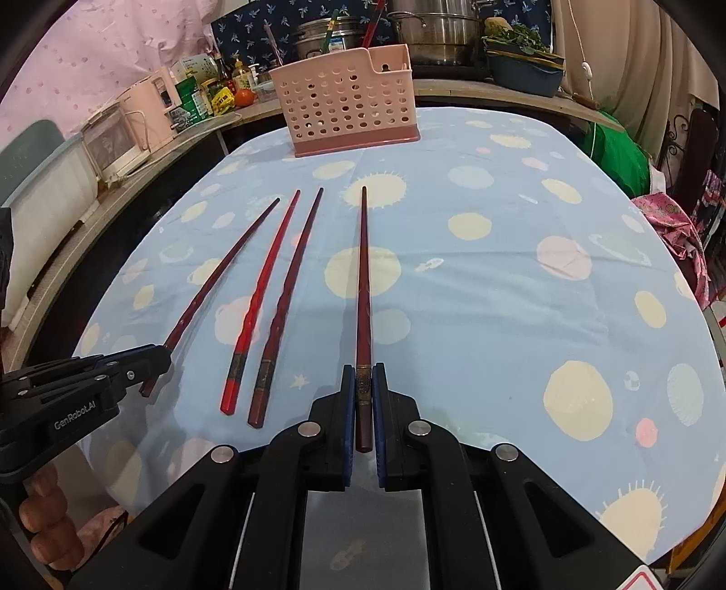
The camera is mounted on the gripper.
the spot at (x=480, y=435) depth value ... 5 in
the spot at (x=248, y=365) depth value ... 6 in
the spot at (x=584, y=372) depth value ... 5 in
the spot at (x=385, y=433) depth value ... 3 in
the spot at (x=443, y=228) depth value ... 8 in
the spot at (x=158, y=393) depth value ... 6 in
